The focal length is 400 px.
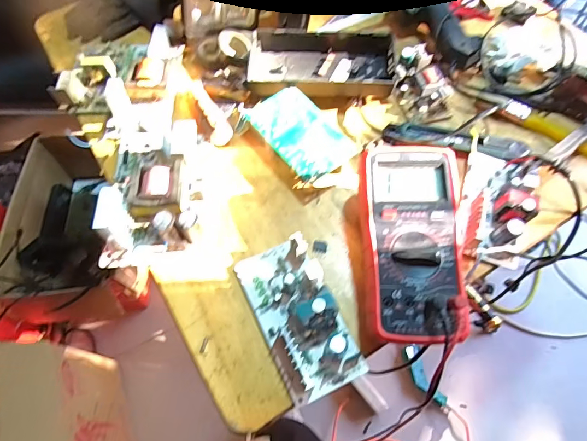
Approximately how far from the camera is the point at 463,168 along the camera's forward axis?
453 millimetres

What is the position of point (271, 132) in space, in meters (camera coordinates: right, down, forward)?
(-0.025, -0.101, 0.454)

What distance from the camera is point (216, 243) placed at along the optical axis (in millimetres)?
418

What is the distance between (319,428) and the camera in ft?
2.62

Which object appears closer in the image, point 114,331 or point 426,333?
point 426,333

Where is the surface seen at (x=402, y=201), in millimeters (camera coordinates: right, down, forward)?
(102, -18, 370)

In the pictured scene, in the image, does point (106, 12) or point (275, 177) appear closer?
point (275, 177)

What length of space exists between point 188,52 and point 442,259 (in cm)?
43.6

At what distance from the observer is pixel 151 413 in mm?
887

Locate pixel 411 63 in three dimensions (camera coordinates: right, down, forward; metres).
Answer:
(0.149, -0.199, 0.502)

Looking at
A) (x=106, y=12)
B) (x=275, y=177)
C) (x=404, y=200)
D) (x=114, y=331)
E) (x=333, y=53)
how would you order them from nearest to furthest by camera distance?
(x=404, y=200) < (x=275, y=177) < (x=333, y=53) < (x=106, y=12) < (x=114, y=331)

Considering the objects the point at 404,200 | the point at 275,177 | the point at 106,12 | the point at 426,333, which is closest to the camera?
the point at 426,333

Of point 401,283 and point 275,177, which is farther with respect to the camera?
point 275,177

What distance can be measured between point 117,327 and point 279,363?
2.296 ft

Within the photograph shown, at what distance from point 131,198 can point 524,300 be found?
2.924ft

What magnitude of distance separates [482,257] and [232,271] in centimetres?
25.6

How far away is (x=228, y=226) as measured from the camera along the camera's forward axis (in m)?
0.43

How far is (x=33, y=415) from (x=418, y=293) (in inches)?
21.66

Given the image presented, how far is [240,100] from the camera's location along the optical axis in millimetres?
504

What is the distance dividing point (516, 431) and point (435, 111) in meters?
0.72

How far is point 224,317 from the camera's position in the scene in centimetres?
38.4

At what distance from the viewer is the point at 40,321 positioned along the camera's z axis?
0.88m

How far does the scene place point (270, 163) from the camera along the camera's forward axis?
0.47 m
